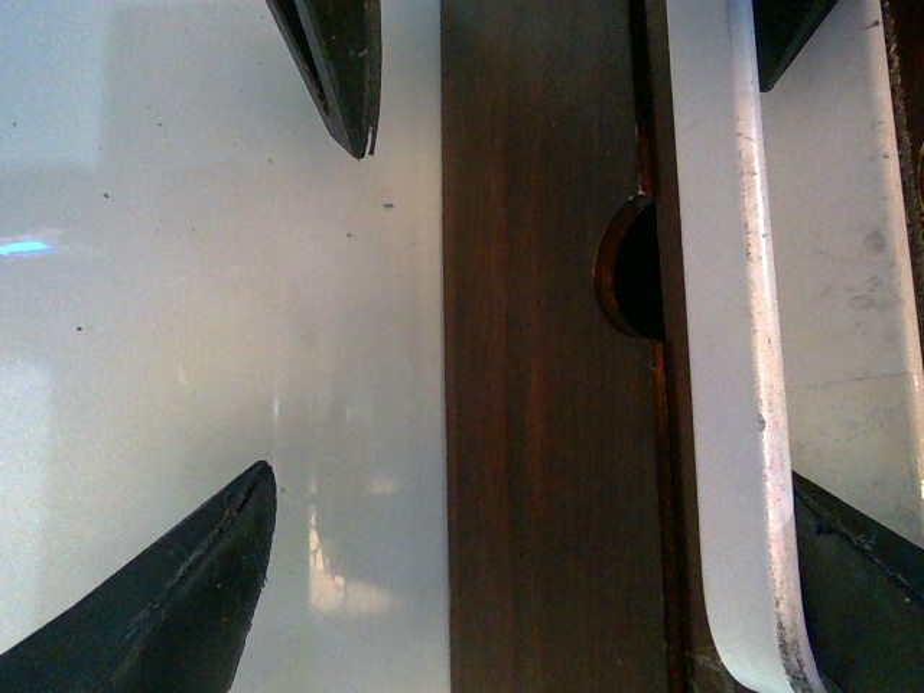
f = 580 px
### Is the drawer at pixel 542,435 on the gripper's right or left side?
The answer is right.

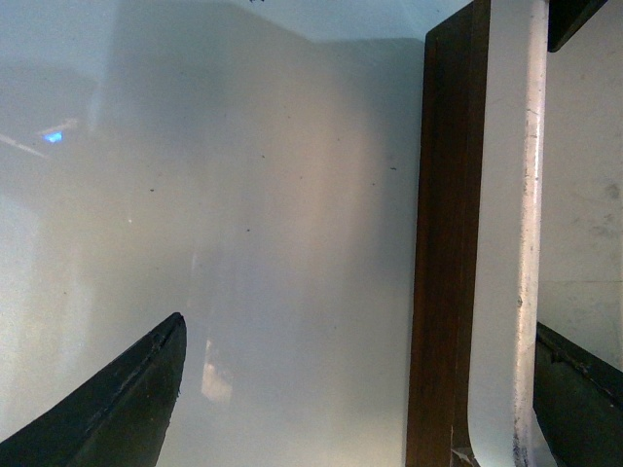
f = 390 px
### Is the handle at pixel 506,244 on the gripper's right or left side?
The answer is right.

